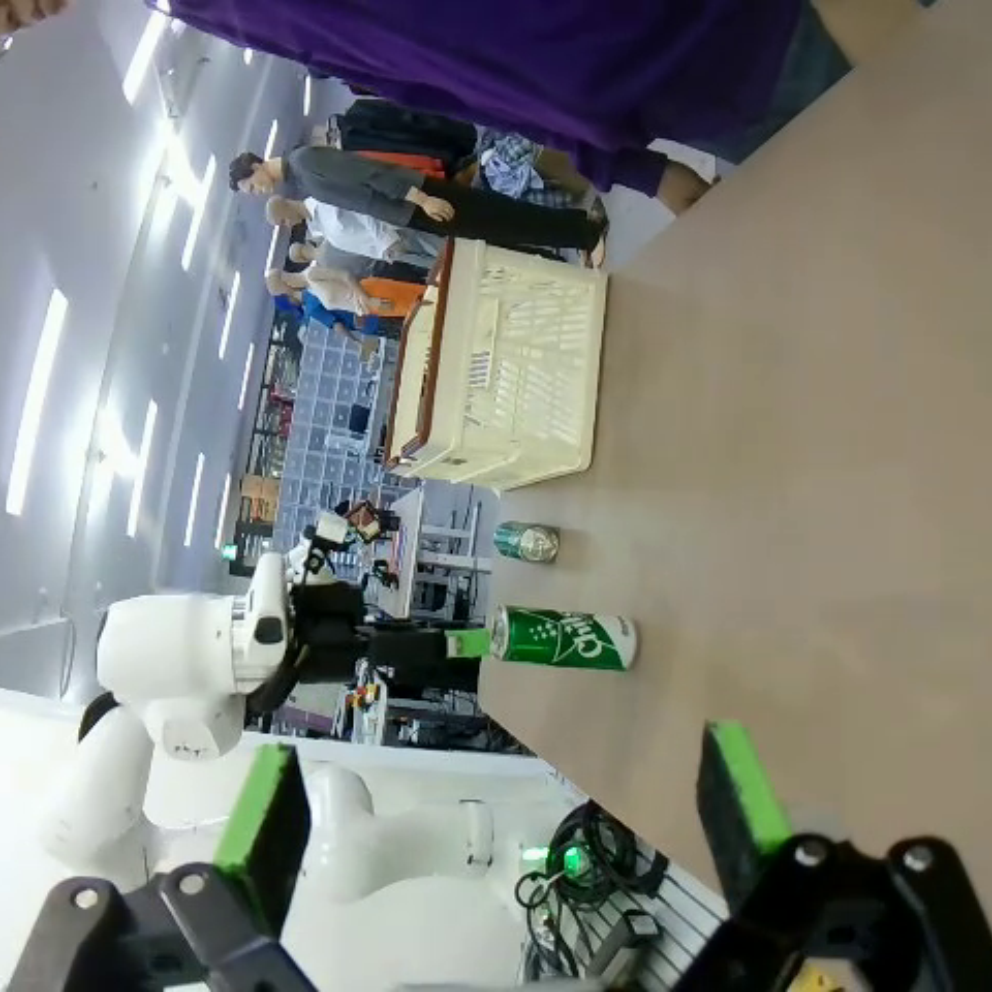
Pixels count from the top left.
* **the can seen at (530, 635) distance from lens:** 66 cm.
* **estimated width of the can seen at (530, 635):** 5 cm.
